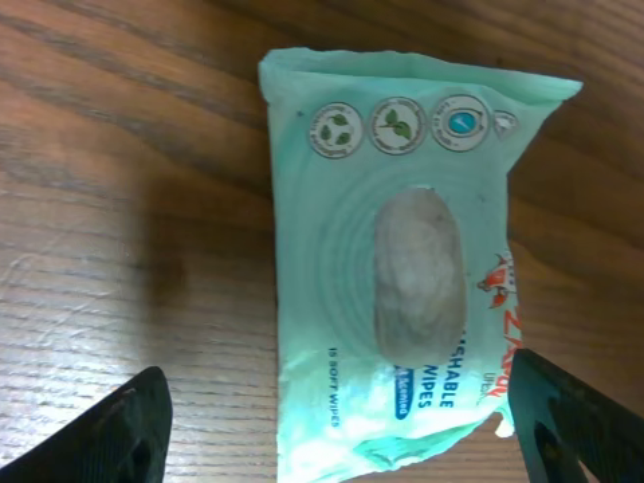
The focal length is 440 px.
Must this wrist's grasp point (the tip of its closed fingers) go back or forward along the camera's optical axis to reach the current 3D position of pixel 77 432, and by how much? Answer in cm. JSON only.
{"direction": "back", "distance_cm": 2.7}

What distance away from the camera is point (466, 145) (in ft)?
0.352

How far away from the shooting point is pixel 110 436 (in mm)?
72

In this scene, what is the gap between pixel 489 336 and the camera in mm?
109

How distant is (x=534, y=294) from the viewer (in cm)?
16.2

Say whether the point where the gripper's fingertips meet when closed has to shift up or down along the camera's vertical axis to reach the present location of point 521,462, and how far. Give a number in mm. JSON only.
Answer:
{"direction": "down", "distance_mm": 51}

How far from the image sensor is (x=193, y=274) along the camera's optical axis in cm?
12.8

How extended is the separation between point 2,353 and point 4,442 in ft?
0.080

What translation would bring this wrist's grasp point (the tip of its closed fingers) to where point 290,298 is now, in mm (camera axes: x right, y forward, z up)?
(-9, 19, 20)

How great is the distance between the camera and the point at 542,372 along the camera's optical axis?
82mm

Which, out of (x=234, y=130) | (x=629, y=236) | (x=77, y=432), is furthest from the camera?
(x=629, y=236)

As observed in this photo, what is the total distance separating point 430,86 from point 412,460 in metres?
0.103

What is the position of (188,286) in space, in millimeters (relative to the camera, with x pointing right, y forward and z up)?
(-39, 128, -13)

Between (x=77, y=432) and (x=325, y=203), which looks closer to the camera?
(x=77, y=432)

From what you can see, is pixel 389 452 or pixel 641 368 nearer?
pixel 389 452

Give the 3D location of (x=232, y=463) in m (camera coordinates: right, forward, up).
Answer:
(-0.028, 0.135, -0.069)

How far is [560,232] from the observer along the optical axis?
0.163 m

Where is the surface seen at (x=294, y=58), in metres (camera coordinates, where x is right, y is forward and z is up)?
(-0.007, 0.117, 0.049)

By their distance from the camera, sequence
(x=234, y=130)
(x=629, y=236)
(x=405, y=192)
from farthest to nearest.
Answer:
(x=629, y=236) > (x=234, y=130) > (x=405, y=192)

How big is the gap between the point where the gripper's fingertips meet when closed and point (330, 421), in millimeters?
23

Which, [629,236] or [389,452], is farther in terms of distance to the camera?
[629,236]

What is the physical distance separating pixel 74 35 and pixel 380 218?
95 mm

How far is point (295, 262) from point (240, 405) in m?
0.054

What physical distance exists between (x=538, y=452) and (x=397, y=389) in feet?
0.115

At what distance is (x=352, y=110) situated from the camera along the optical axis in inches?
4.28

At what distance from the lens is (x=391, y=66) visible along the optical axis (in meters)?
0.115

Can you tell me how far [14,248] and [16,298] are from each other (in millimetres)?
13
